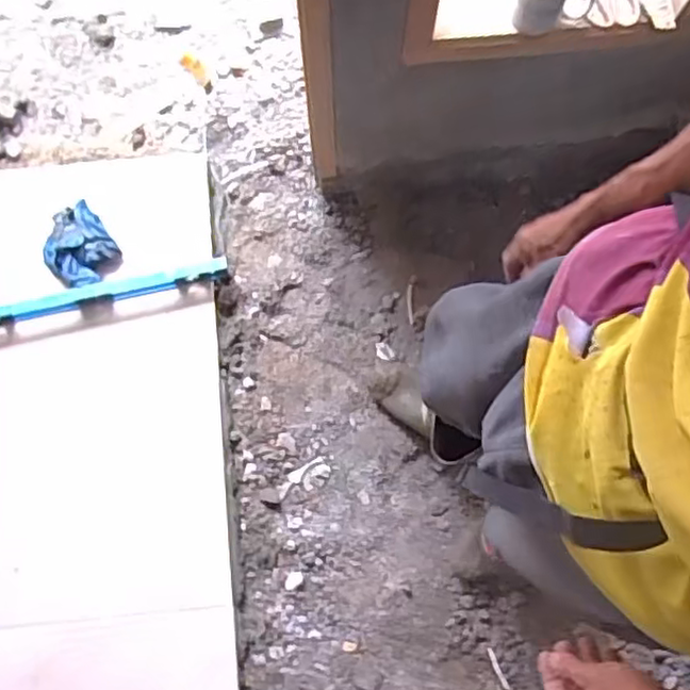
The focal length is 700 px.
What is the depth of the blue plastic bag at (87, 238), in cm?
157.0
